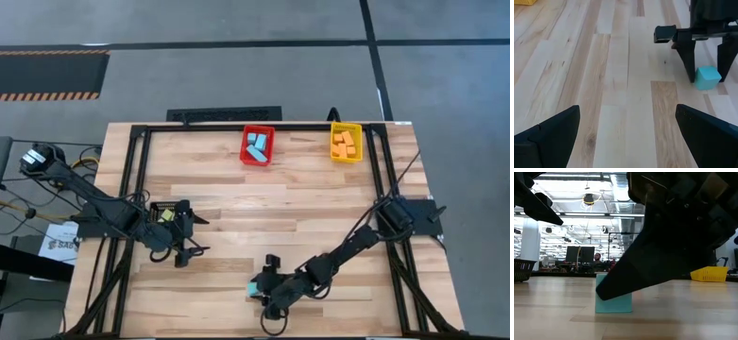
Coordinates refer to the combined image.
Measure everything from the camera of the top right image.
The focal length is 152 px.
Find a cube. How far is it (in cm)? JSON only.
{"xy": [708, 77], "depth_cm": 25.4}
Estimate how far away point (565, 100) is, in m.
0.272
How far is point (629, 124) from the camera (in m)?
0.242
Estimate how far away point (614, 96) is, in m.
0.274
